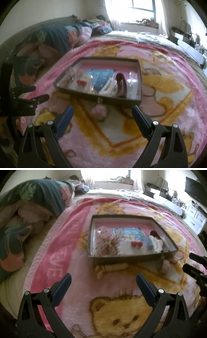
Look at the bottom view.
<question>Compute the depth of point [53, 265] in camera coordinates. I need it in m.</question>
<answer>0.198 meters</answer>
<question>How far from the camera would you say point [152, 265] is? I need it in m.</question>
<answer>0.195 meters</answer>
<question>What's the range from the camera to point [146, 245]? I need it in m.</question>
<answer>0.213 meters</answer>
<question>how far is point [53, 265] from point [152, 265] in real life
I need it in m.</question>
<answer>0.285 meters</answer>
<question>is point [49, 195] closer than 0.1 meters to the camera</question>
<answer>No</answer>
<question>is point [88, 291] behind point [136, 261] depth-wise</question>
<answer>No</answer>
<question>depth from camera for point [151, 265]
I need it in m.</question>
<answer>0.195 meters</answer>
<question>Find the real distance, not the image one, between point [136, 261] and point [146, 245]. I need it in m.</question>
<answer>0.064 meters</answer>
